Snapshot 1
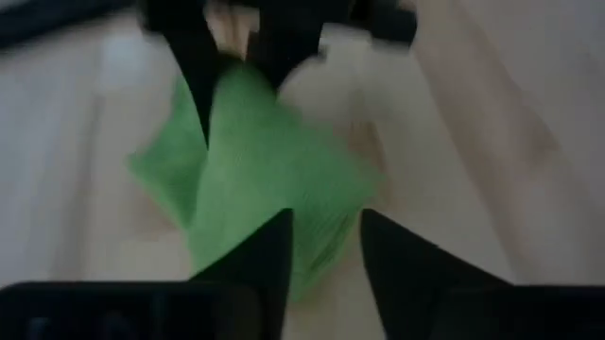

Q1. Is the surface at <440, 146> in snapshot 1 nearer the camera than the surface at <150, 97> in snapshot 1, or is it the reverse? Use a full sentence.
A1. Depth-wise, of the surface at <440, 146> in snapshot 1 and the surface at <150, 97> in snapshot 1, the nearer is the surface at <440, 146> in snapshot 1.

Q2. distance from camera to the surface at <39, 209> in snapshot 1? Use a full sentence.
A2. The surface at <39, 209> in snapshot 1 sits 0.226 m from the camera.

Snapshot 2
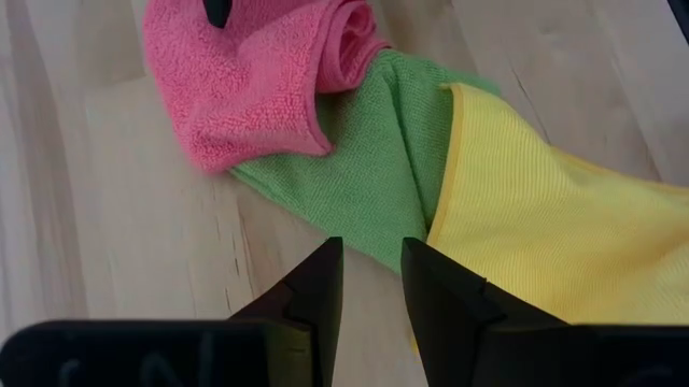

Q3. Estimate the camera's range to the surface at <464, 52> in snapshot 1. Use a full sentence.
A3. The distance from the camera to the surface at <464, 52> in snapshot 1 comes out to 0.213 m.

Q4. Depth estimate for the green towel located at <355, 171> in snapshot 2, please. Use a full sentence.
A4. The distance from the camera to the green towel located at <355, 171> in snapshot 2 is 0.211 m.

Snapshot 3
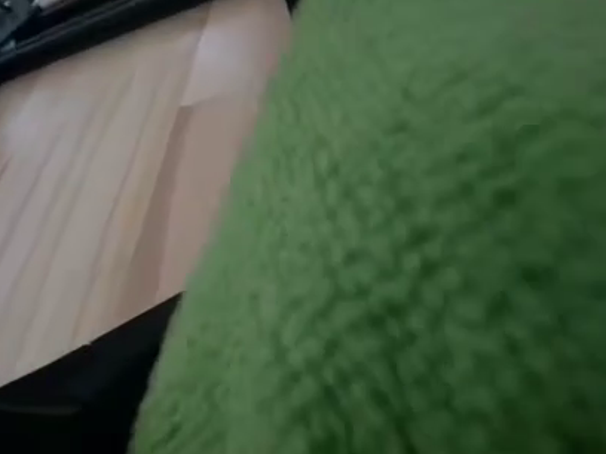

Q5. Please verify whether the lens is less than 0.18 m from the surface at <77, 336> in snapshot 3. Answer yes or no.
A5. No.

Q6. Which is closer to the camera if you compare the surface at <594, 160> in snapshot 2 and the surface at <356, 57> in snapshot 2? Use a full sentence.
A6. Of the two, the surface at <594, 160> in snapshot 2 and the surface at <356, 57> in snapshot 2, the one nearest the camera is the surface at <356, 57> in snapshot 2.

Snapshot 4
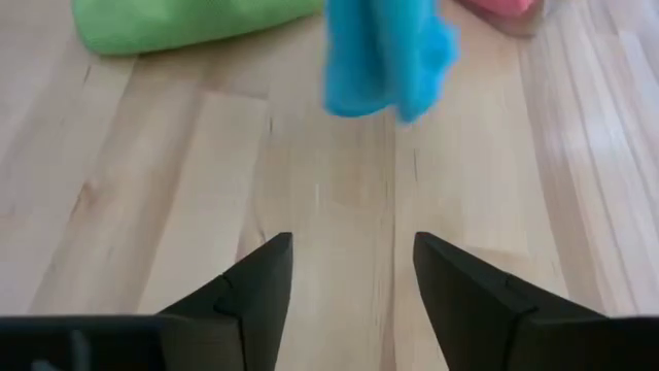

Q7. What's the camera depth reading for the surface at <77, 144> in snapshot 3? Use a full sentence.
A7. The surface at <77, 144> in snapshot 3 appears at a camera distance of 0.346 m.

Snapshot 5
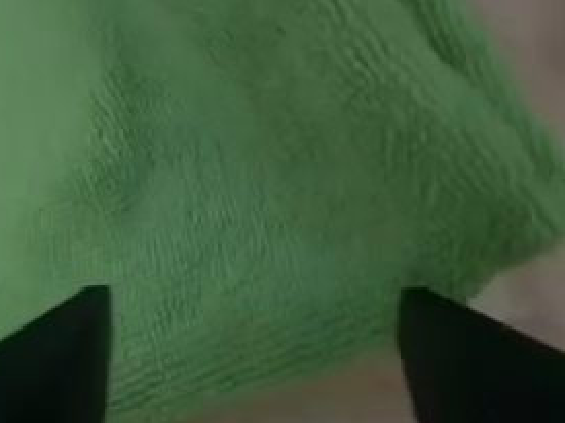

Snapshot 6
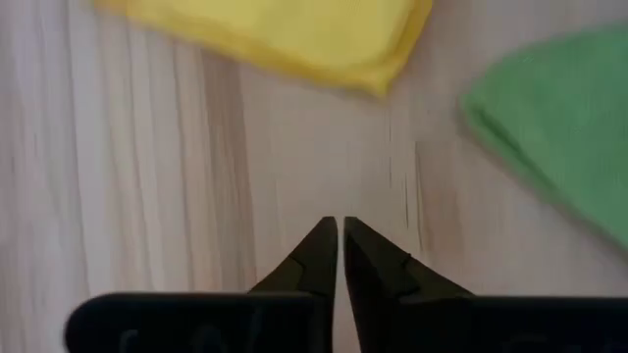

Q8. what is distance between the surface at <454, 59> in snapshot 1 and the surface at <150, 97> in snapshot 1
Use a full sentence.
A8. The vector from the surface at <454, 59> in snapshot 1 to the surface at <150, 97> in snapshot 1 has a length of 0.239 m.

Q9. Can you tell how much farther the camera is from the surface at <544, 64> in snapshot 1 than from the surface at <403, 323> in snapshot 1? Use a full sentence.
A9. The depth gap between the surface at <403, 323> in snapshot 1 and the farther surface at <544, 64> in snapshot 1 is 0.123 m.

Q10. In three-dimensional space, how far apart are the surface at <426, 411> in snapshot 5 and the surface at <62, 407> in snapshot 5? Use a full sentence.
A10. The distance from the surface at <426, 411> in snapshot 5 to the surface at <62, 407> in snapshot 5 is 0.052 m.

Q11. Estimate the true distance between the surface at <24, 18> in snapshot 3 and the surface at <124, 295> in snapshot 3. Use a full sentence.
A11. The distance from the surface at <24, 18> in snapshot 3 to the surface at <124, 295> in snapshot 3 is 0.389 m.

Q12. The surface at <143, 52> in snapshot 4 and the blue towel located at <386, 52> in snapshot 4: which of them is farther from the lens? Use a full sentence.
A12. Between the blue towel located at <386, 52> in snapshot 4 and the surface at <143, 52> in snapshot 4, the one that lies farther from the camera is the surface at <143, 52> in snapshot 4.

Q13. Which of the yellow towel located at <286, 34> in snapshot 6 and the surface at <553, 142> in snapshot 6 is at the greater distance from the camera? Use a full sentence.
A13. Of the yellow towel located at <286, 34> in snapshot 6 and the surface at <553, 142> in snapshot 6, the camera is farther from the yellow towel located at <286, 34> in snapshot 6.

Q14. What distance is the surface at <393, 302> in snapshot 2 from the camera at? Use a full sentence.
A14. From where the picture was taken, the surface at <393, 302> in snapshot 2 is about 0.223 m away.

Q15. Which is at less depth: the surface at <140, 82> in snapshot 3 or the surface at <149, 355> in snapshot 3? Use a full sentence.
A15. Comparing the surface at <140, 82> in snapshot 3 with the surface at <149, 355> in snapshot 3, the nearer to the camera is the surface at <149, 355> in snapshot 3.

